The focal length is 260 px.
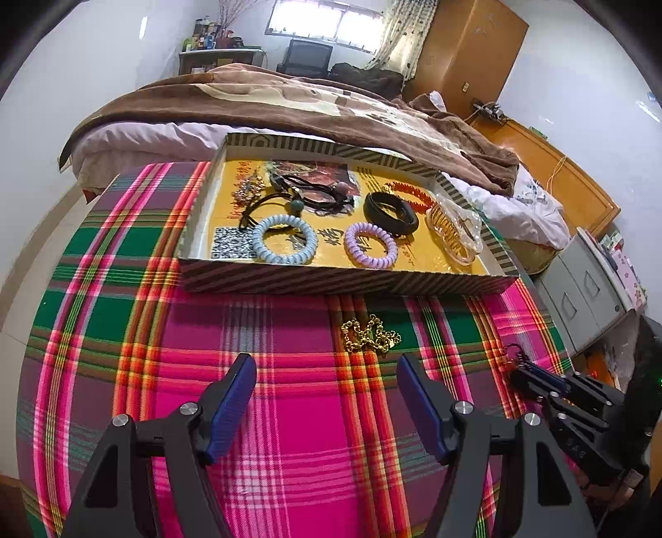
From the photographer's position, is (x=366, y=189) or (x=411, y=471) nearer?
(x=411, y=471)

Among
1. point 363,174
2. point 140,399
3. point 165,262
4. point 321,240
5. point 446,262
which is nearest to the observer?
point 140,399

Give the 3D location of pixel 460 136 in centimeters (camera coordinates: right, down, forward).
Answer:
(80.3, -93.0, 118.5)

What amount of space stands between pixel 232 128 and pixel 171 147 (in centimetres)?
14.6

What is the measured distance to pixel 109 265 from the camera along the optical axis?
149 mm

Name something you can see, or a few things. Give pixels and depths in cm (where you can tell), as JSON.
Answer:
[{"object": "box", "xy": [331, 282], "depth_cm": 17.2}, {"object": "plaid cloth", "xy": [289, 414], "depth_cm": 13.0}, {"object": "window", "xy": [326, 22]}]

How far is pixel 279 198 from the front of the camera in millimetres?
243

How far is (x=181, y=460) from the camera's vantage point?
0.051 meters

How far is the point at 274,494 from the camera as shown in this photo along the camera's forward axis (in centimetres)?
9.9

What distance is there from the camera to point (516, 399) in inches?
6.66

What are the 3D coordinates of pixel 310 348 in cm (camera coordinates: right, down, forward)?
(-1.1, 3.8, 16.0)

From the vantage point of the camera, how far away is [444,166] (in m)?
0.711

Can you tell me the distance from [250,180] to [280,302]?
0.520 ft

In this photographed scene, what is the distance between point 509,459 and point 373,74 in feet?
8.714

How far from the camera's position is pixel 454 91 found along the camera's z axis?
139.5 centimetres

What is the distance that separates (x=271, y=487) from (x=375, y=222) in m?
0.240

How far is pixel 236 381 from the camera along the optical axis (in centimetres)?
9.6

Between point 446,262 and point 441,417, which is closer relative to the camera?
point 441,417
